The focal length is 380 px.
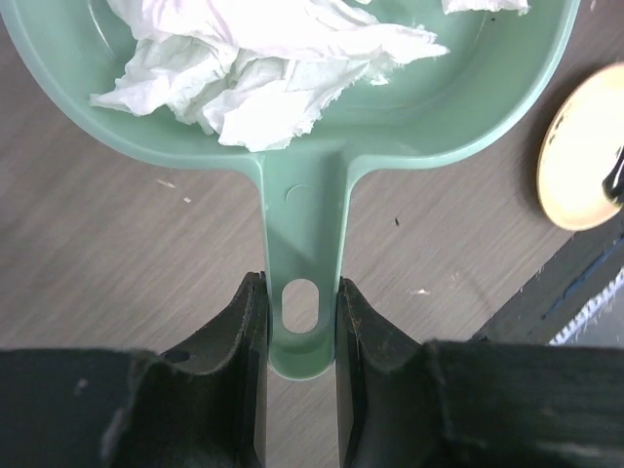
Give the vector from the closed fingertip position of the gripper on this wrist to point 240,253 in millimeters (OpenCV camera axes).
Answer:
(-51, -6, 138)

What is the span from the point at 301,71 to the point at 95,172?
0.18 m

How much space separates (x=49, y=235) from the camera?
0.24 metres

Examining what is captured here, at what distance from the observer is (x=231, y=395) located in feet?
0.20

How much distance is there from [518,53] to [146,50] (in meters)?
0.11

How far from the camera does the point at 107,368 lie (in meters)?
0.03

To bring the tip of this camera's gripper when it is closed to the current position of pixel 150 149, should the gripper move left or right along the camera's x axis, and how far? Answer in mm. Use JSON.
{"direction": "left", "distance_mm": 40}

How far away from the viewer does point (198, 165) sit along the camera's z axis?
105 mm

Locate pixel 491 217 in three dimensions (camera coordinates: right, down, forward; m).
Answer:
(0.168, -0.017, 0.358)

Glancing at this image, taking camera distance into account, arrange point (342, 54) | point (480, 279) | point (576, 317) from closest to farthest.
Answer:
point (342, 54) → point (480, 279) → point (576, 317)

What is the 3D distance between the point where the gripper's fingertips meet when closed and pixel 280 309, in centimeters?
2.2

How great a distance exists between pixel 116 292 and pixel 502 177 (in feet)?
1.09

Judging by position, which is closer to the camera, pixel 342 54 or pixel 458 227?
pixel 342 54

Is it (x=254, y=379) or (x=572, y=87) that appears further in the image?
(x=572, y=87)

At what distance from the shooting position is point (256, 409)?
92 mm

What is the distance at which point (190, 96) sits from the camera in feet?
0.37

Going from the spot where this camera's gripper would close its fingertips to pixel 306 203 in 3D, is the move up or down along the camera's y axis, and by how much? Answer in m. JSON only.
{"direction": "up", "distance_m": 0.028}

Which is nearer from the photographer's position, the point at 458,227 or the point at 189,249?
the point at 189,249

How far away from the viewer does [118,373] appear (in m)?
0.03

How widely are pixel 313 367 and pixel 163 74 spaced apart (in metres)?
0.10

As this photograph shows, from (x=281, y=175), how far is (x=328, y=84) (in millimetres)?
31

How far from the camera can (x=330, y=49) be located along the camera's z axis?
0.361ft

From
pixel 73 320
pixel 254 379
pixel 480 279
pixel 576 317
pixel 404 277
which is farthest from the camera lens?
pixel 576 317

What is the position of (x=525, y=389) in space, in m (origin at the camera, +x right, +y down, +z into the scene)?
(0.018, 0.013, 0.032)

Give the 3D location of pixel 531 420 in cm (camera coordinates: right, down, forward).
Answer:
(1.8, 1.5, 3.0)

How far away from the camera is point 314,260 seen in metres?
0.12

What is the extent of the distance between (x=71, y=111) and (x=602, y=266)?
1.731 ft
